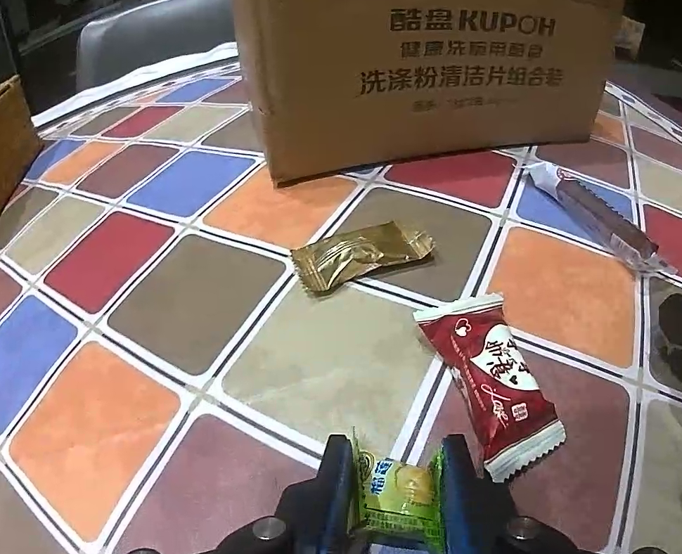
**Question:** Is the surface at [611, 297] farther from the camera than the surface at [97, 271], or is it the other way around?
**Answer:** The surface at [97, 271]

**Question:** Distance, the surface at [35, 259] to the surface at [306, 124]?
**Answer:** 0.189 meters

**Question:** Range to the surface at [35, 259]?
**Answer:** 0.229 meters

